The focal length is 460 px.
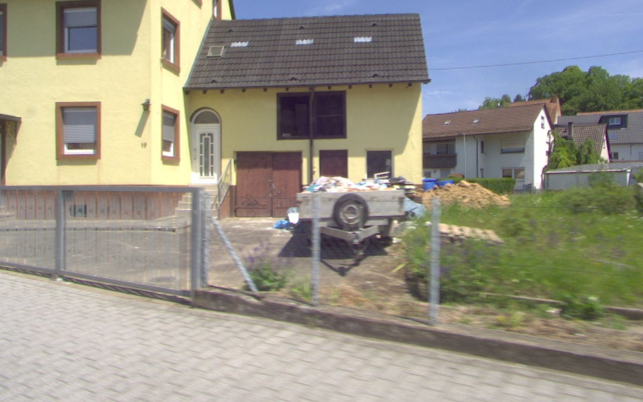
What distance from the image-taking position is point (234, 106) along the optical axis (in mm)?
15500

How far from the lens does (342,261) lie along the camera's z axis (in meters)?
7.94

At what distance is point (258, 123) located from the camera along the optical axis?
50.8ft

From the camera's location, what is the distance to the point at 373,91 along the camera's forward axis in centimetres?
1504

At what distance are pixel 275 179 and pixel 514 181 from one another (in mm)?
36830

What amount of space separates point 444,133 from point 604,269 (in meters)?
48.1

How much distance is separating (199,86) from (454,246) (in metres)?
11.9

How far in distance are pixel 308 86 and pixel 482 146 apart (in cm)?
3987

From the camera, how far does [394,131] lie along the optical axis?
1500cm

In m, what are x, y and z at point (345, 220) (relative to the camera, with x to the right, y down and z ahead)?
(0.40, 0.32, 7.87)

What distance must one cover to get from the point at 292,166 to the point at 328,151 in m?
1.32

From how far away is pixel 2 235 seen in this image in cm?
721

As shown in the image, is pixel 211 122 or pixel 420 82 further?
pixel 211 122

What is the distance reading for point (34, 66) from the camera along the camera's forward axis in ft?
43.2

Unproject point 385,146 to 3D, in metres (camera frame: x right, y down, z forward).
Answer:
(2.12, -1.73, 15.10)

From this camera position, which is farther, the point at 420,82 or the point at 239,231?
the point at 420,82

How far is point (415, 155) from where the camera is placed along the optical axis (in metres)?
15.0

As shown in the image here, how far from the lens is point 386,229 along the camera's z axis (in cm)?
913

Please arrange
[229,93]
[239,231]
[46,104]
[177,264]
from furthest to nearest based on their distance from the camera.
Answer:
1. [229,93]
2. [46,104]
3. [239,231]
4. [177,264]

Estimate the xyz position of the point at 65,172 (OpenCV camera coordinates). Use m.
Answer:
(-7.44, -0.79, 13.18)

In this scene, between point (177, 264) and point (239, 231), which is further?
point (239, 231)

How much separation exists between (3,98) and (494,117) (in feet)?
157

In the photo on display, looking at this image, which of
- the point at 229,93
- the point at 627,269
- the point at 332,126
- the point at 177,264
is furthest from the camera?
the point at 332,126
